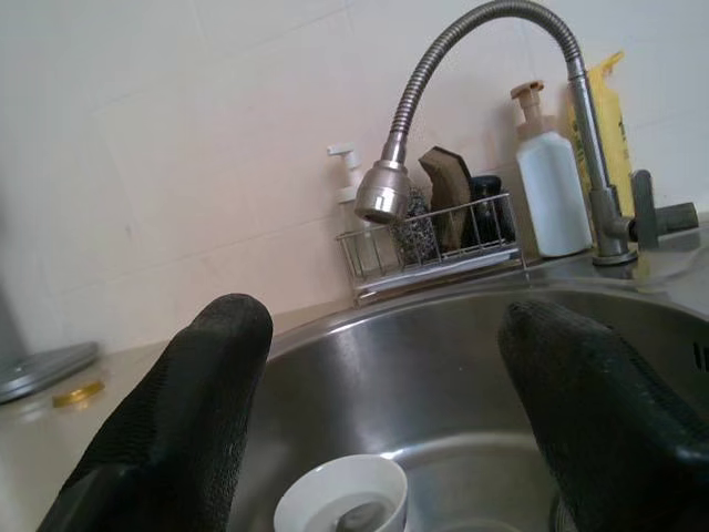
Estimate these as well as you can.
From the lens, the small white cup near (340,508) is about 42.1 centimetres away.
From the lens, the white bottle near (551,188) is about 47.2 centimetres away.
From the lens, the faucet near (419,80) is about 35.1 centimetres away.
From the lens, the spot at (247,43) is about 57.4 centimetres away.
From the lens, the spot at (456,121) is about 53.9 centimetres away.
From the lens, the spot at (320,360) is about 48.2 centimetres away.
